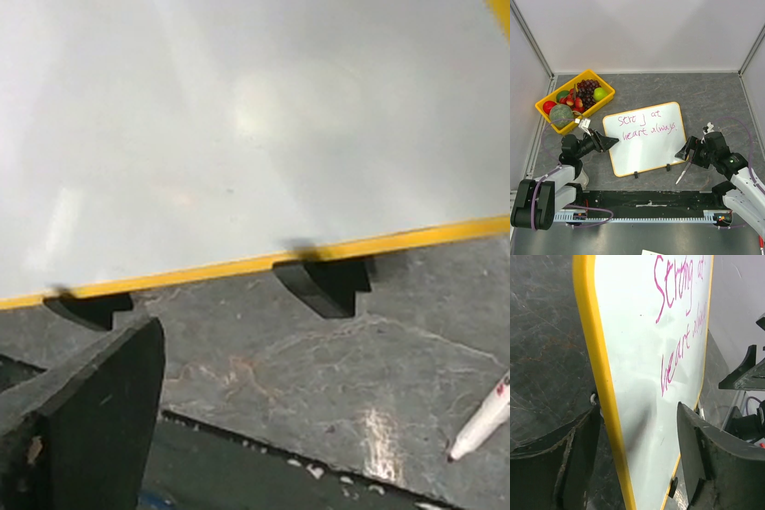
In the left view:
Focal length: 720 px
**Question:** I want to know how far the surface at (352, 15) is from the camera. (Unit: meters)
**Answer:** Estimated at 0.148 m.

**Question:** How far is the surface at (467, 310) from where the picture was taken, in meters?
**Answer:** Depth: 0.231 m.

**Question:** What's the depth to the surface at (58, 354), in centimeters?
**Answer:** That's 43.4 cm.

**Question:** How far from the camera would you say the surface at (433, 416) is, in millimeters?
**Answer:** 258 mm.

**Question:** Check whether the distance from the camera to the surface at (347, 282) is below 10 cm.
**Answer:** No

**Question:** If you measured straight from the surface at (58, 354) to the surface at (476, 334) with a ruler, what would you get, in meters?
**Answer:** Estimated: 0.274 m.

